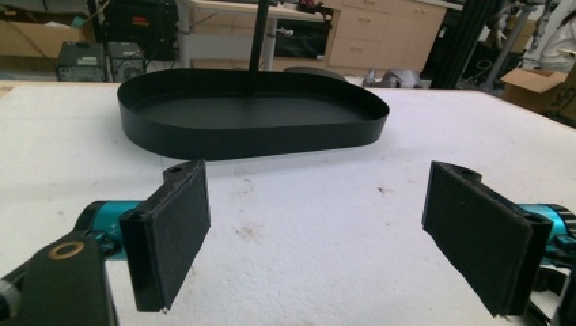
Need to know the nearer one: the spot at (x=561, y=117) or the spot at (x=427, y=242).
The spot at (x=427, y=242).

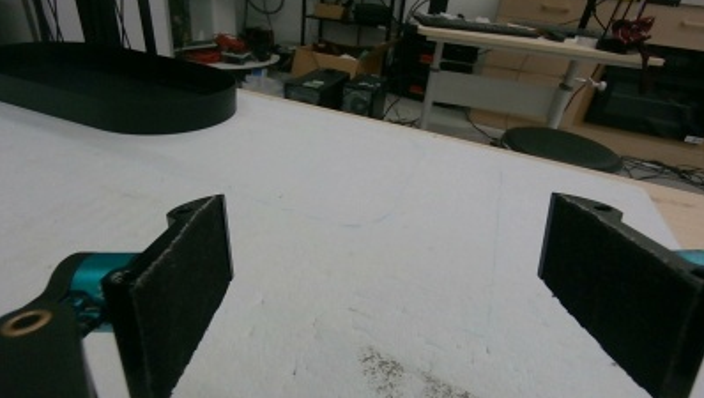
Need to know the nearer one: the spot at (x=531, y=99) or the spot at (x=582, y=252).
The spot at (x=582, y=252).

